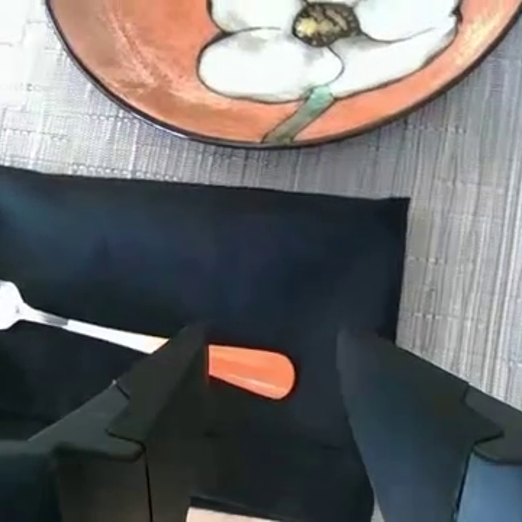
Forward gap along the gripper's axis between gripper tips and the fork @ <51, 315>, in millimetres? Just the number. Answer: 74
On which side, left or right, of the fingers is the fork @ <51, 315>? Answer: left
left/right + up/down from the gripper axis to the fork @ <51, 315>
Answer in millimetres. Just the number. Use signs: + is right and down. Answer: [-82, 28]
